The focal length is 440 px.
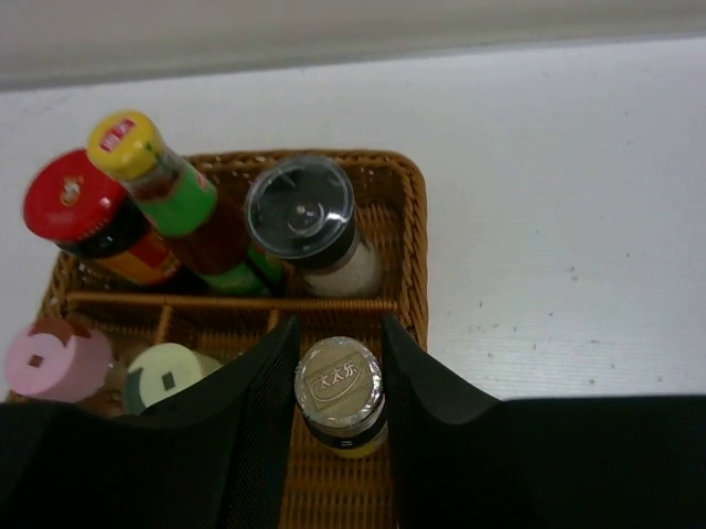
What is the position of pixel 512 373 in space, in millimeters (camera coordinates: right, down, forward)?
(116, 77, 320)

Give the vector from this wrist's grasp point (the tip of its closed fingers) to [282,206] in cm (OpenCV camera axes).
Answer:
(-3.5, -5.3, 9.0)

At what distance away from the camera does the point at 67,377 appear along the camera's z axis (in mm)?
250

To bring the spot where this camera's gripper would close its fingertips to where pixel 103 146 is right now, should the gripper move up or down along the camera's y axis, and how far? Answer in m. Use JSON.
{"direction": "up", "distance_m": 0.075}

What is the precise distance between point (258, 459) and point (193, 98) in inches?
19.27

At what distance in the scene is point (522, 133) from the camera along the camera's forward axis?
1.308 ft

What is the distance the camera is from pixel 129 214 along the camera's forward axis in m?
0.273

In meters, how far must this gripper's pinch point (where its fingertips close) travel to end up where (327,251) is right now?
0.093

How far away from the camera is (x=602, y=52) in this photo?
421 mm

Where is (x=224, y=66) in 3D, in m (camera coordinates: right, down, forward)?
(-0.150, -0.233, 0.497)

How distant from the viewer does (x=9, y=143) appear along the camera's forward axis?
1.635ft

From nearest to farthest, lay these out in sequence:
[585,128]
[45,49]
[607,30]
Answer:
1. [585,128]
2. [607,30]
3. [45,49]

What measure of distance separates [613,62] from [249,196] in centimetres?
38.8

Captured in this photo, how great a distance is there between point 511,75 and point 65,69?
0.538 m

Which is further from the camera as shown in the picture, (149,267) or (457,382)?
(149,267)

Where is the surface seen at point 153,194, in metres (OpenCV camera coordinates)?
(-0.101, -0.037, 0.217)

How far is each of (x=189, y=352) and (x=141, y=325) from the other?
157 mm

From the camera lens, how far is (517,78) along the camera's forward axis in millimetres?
424

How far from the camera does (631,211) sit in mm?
355

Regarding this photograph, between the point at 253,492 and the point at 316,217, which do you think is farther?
the point at 316,217

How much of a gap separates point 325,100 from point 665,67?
1.071ft

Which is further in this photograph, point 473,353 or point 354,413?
point 473,353

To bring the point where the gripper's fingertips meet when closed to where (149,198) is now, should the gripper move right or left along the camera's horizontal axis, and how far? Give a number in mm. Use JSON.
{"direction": "left", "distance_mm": 99}

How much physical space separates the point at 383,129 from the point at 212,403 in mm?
387

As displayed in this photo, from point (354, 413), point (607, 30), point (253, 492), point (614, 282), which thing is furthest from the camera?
point (607, 30)

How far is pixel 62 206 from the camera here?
0.260 metres

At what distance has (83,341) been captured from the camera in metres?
0.259
